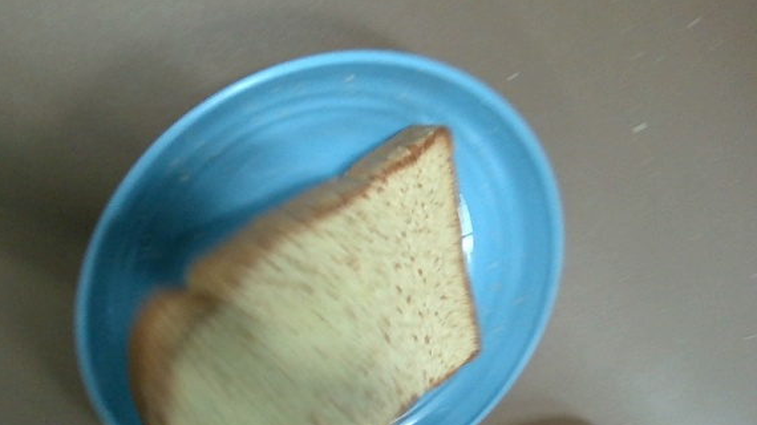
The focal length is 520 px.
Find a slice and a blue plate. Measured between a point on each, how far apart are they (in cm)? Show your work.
Slice: at (303, 334), depth ≈ 17.6 cm
Blue plate: at (286, 128), depth ≈ 18.4 cm
Gap across the image ≈ 7.3 cm
Depth gap = 18.4 - 17.6 = 0.8 cm
Straight-line distance = √(gap across the image² + depth gap²) = √(7.3² + 0.8²) = 7.3 cm
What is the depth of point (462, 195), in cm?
22.1
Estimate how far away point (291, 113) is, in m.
0.180
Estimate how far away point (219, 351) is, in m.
0.166
